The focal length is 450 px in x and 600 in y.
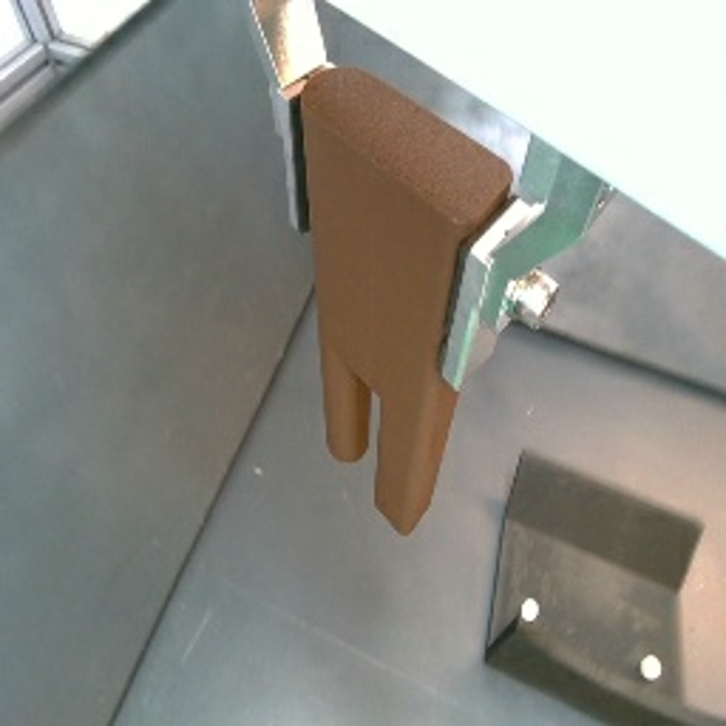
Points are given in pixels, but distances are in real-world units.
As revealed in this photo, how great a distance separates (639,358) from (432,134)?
352mm

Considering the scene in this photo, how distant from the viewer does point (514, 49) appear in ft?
0.235

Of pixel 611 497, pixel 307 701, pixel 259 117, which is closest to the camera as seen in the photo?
pixel 307 701

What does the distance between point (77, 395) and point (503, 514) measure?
299mm

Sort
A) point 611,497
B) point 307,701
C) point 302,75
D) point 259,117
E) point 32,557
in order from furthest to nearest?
point 259,117, point 611,497, point 307,701, point 32,557, point 302,75

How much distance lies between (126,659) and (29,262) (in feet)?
0.633

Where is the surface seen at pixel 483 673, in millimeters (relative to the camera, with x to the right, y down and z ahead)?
(83, 149, 285)

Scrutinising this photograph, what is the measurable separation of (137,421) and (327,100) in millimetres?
235

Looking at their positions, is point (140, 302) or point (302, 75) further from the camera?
point (140, 302)

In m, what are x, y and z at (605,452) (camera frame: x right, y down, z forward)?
(0.203, 0.052, 0.357)

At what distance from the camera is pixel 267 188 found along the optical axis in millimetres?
402

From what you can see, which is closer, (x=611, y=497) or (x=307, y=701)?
(x=307, y=701)

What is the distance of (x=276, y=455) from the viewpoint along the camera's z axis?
1.168ft

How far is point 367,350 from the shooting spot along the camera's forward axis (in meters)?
0.164

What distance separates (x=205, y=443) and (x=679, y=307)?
398 millimetres

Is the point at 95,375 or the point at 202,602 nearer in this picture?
the point at 95,375

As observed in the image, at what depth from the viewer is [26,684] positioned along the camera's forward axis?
241 millimetres

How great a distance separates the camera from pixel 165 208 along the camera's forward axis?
0.331 meters

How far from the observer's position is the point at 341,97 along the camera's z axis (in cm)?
12.9

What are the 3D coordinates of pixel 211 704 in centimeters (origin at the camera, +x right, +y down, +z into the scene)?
(-9.0, 16.0, 27.7)

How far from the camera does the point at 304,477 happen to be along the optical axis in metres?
0.348

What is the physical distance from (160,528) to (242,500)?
2.39 inches

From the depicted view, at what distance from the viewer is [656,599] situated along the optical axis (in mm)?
298
